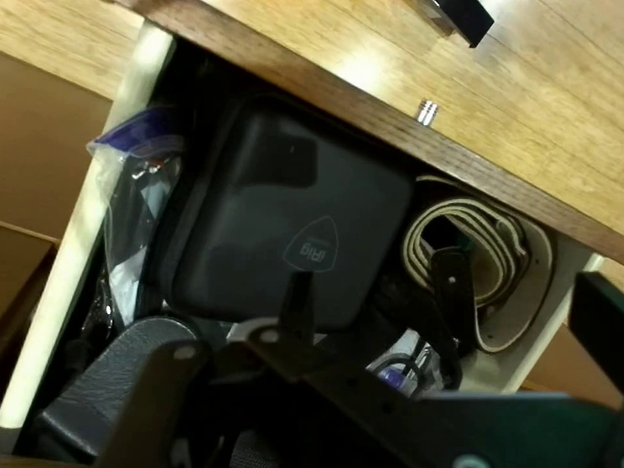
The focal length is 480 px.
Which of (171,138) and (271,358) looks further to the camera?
(171,138)

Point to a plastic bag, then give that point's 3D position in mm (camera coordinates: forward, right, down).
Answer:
[142, 214], at (245, -84, -9)

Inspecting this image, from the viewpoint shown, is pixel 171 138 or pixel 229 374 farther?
pixel 171 138

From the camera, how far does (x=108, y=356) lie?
0.27m

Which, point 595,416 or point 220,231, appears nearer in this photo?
point 595,416

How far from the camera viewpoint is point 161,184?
0.24 meters

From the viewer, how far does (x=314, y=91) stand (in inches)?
8.01

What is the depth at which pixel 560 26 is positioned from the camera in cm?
119.0

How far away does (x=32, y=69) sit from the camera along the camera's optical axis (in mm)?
980

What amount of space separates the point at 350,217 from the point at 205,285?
0.270ft

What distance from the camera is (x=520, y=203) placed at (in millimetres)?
244

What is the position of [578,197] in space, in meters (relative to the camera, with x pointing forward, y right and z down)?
(1.404, 0.818, -0.111)

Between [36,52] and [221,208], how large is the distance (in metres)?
1.00

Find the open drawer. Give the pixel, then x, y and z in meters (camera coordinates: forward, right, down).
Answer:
(73, 253), at (0.233, -0.110, 0.009)

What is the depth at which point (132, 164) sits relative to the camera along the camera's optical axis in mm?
225

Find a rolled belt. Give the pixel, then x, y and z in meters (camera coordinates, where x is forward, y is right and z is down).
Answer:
(480, 253), at (0.320, 0.116, 0.014)

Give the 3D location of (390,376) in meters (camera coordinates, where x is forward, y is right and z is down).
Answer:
(0.306, 0.052, 0.092)

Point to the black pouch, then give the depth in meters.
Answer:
[298,208], 0.242 meters

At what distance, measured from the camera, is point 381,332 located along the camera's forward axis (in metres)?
0.29

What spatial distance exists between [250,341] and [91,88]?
3.577 feet

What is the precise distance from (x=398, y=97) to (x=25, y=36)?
2.649 feet

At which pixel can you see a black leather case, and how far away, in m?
(123, 377), 0.268 m
